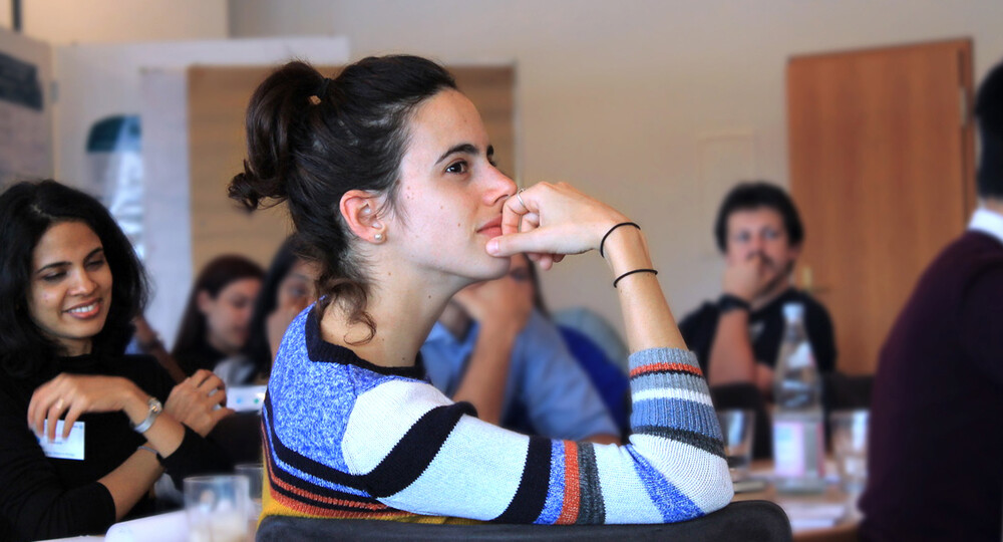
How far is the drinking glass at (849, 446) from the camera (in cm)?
234.8
